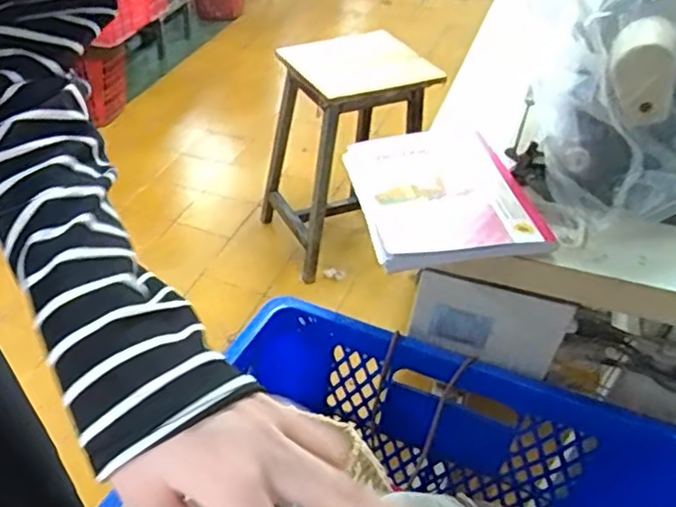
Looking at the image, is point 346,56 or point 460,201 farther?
point 346,56

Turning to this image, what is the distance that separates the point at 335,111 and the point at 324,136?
6.2 centimetres

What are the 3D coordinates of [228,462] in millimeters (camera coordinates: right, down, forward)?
(-42, 80, 236)

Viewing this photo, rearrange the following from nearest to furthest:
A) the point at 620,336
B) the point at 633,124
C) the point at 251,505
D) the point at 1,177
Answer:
1. the point at 251,505
2. the point at 1,177
3. the point at 633,124
4. the point at 620,336

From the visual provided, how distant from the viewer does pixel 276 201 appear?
1.797 metres

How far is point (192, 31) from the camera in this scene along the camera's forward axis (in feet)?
8.972

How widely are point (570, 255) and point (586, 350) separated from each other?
0.139 meters

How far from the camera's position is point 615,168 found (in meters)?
0.750

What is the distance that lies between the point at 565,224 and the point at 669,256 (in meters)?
0.098

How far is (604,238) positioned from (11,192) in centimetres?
60.6

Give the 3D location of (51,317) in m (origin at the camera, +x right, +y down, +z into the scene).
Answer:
(-0.120, 0.026, 0.252)

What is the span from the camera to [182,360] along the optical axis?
0.850ft

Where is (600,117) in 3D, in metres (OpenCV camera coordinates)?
(0.242, -0.125, 0.718)

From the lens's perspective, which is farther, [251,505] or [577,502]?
[577,502]

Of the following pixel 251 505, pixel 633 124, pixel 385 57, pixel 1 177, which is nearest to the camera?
pixel 251 505

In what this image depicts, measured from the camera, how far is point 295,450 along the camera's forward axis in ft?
0.848

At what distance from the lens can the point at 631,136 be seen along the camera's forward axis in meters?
0.700

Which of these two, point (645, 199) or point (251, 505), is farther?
point (645, 199)

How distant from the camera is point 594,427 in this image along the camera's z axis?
0.716m

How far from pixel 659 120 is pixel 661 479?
33.4 cm

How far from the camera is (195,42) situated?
2737mm

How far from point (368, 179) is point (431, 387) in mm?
256

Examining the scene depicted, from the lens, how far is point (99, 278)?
0.855ft
